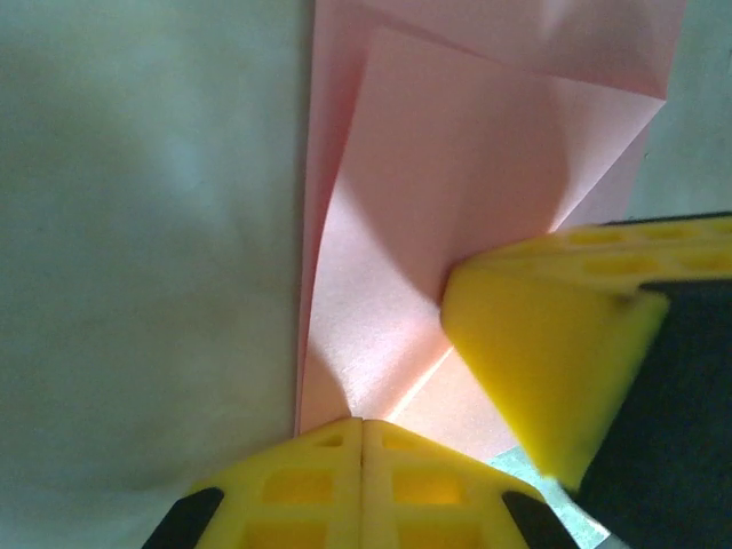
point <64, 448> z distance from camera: 6.2 centimeters.
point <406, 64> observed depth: 7.0 centimeters.
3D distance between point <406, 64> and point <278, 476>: 6.7 centimeters.
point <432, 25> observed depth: 7.1 centimeters.
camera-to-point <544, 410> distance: 6.9 centimeters.
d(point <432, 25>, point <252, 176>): 3.8 centimeters.
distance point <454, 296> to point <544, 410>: 2.7 centimeters.
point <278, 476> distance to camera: 7.0 centimeters.
